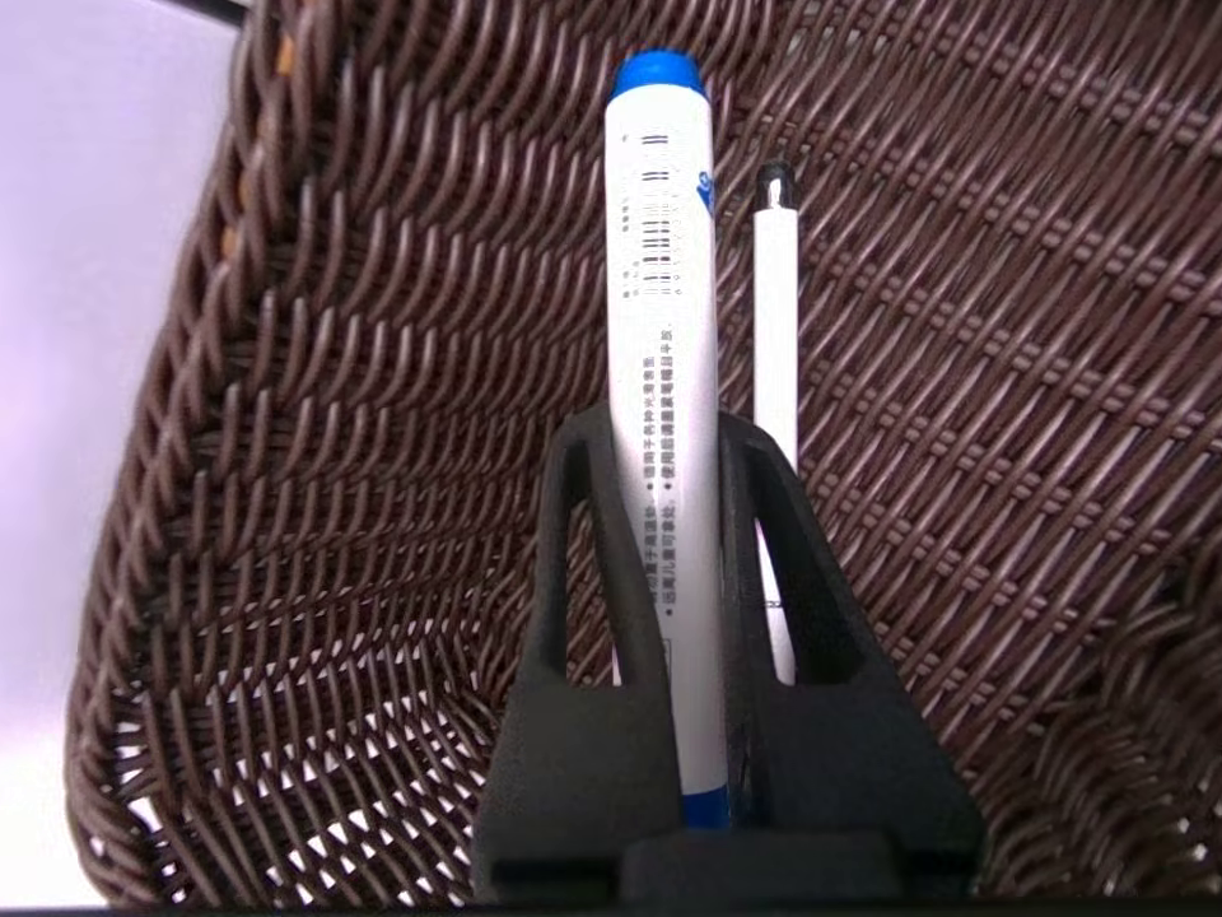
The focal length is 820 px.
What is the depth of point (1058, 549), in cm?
15.3
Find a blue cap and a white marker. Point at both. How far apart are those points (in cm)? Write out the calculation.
Blue cap: at (661, 68), depth ≈ 15.7 cm
White marker: at (661, 144), depth ≈ 15.6 cm
Gap in the image plane ≈ 1.5 cm
Depth gap = 15.7 - 15.6 = 0.1 cm
Straight-line distance = √(gap in the image plane² + depth gap²) = √(1.5² + 0.1²) = 1.5 cm
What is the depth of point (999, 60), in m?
0.152
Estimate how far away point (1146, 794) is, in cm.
12.4
